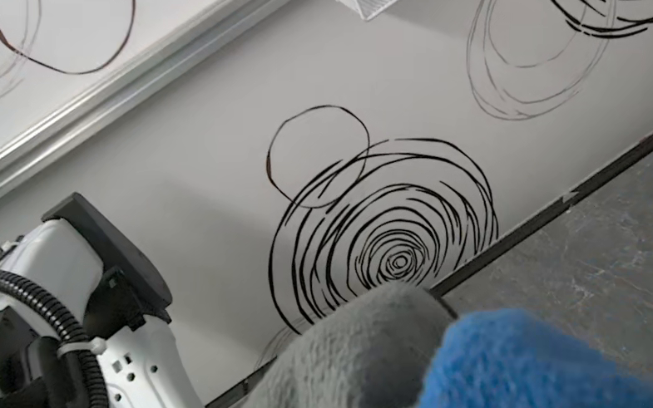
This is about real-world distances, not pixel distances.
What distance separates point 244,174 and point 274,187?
0.038 meters

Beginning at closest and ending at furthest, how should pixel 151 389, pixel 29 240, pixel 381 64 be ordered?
pixel 29 240, pixel 151 389, pixel 381 64

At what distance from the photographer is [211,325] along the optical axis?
694 millimetres

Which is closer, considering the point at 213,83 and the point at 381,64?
the point at 213,83

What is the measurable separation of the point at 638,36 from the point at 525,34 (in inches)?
6.68

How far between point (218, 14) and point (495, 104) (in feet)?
1.131

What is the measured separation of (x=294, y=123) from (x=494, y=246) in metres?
0.333

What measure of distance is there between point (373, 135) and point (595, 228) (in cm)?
28.2

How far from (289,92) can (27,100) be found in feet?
0.795

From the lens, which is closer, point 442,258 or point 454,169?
point 454,169

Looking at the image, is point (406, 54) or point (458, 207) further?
point (458, 207)

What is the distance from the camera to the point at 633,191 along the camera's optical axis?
0.653 metres

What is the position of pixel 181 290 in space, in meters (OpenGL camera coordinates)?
(-0.167, -0.096, -0.660)

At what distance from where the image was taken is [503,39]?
2.108ft

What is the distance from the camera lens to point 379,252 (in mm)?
720

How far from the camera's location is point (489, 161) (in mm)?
709

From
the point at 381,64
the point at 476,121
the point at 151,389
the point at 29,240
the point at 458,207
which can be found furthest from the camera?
the point at 458,207

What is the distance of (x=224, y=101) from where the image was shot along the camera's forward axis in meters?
0.580

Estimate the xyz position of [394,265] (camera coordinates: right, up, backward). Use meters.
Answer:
(0.093, -0.077, -0.735)

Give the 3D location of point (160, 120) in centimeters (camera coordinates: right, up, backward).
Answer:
(-16.3, 7.6, -57.0)

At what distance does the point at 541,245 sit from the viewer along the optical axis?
2.176ft

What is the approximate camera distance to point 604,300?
0.572 meters

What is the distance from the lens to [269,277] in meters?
0.688
